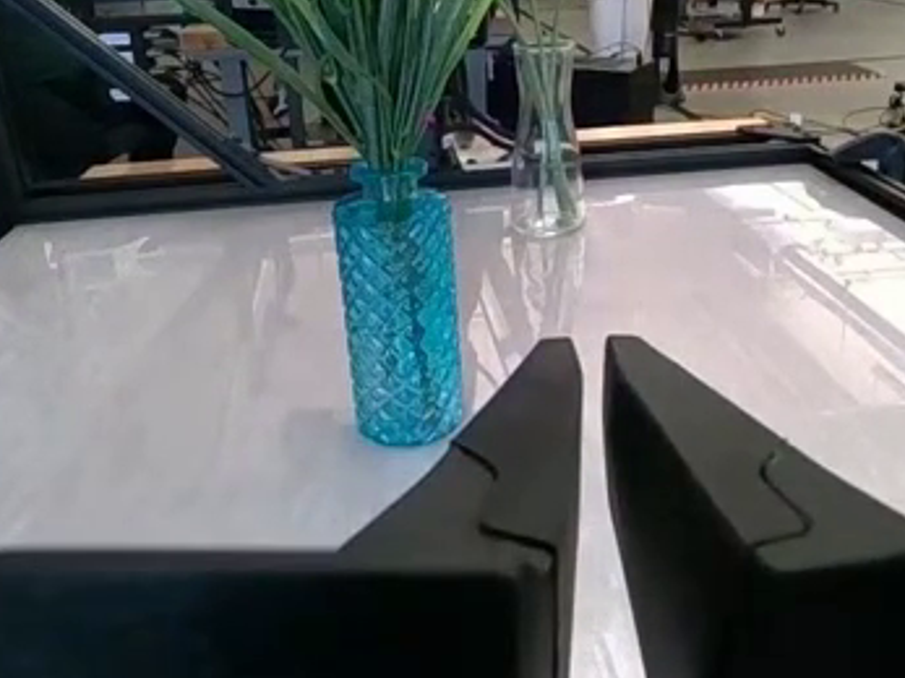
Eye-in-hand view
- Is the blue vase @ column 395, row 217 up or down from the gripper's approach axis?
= down
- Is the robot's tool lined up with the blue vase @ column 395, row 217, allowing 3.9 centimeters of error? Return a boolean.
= false
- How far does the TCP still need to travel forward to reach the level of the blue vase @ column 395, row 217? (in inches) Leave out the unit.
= 10.2
